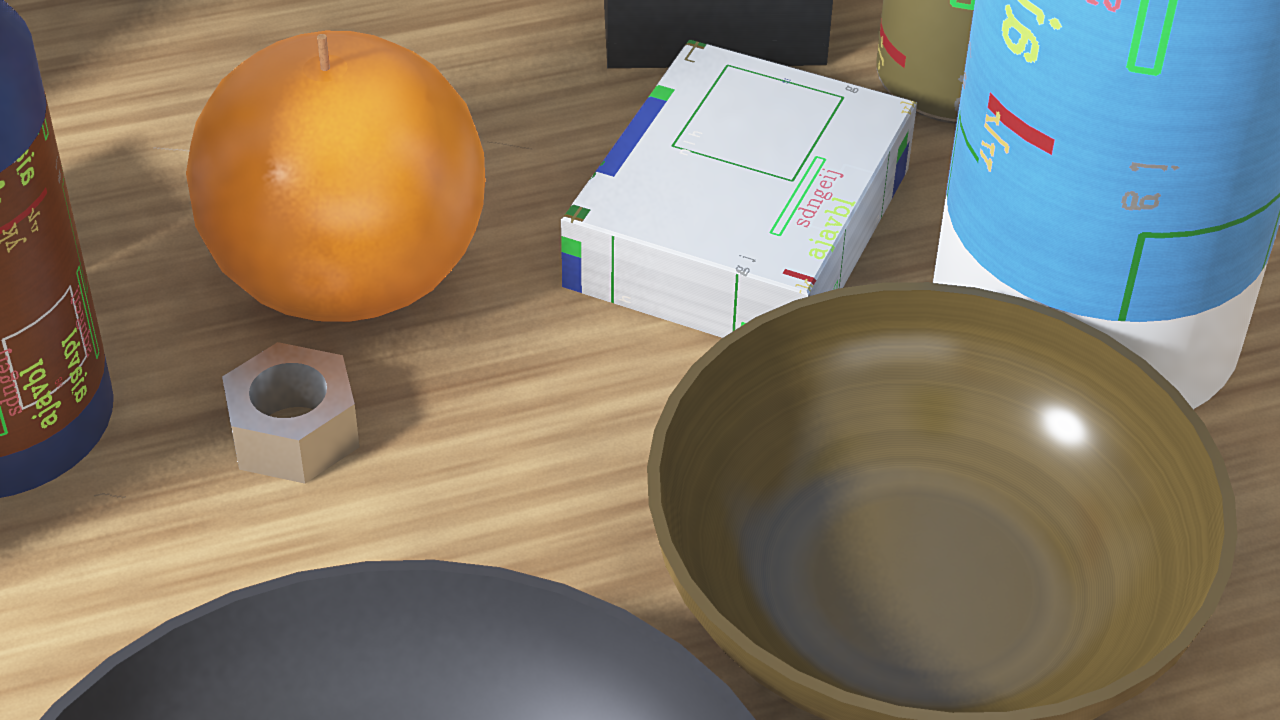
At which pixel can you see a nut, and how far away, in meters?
(284, 389), 0.577 meters

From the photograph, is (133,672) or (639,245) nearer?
(133,672)

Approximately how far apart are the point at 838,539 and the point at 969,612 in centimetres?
3.9

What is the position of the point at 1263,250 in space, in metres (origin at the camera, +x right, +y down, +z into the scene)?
(0.162, -0.028, 0.557)

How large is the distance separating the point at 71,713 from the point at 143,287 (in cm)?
18.2

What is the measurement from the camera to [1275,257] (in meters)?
0.631

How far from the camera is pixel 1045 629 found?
0.527 metres

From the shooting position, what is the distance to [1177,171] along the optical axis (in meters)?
0.517

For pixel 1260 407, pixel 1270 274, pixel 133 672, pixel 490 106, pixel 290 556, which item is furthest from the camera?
pixel 490 106

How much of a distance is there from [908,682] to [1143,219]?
5.02 inches

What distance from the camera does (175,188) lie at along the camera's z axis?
0.646 meters

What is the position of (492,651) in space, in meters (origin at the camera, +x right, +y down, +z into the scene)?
(-0.034, 0.067, 0.494)

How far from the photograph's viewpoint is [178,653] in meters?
0.479

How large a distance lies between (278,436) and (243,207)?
61 millimetres

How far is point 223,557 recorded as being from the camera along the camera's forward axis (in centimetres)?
54.5

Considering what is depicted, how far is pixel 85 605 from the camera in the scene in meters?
0.534

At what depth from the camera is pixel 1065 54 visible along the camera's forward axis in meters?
0.506

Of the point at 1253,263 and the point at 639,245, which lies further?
the point at 639,245
